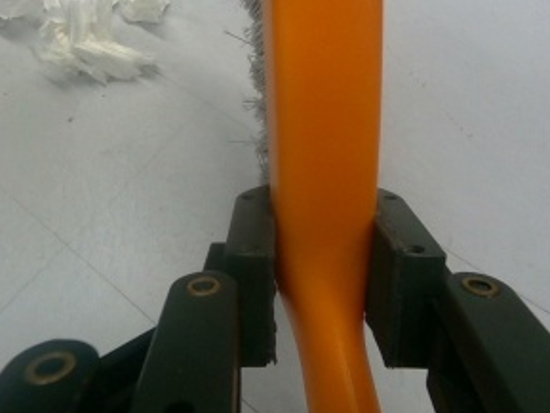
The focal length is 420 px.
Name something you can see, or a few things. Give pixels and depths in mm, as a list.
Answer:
- brush (324,113): 82 mm

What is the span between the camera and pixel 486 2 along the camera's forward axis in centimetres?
22.3

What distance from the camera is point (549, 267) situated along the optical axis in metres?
0.164

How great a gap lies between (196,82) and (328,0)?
145 millimetres

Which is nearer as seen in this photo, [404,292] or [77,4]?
[404,292]

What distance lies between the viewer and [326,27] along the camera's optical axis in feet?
0.255

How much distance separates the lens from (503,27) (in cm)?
21.6

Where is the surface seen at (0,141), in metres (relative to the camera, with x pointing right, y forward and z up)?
(-0.135, 0.203, 0.032)

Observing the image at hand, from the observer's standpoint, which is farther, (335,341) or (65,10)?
(65,10)

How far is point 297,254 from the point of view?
9.0 cm

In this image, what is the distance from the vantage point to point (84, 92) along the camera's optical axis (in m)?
0.212

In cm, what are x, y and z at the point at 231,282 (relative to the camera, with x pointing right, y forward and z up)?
(-0.8, 7.3, -1.3)

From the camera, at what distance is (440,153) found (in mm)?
187

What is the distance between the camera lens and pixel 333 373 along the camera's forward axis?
0.091 metres

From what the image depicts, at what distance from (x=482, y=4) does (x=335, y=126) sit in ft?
0.651

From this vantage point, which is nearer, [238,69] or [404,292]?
[404,292]

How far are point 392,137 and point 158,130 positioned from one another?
11.2 centimetres

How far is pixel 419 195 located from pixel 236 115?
0.306ft
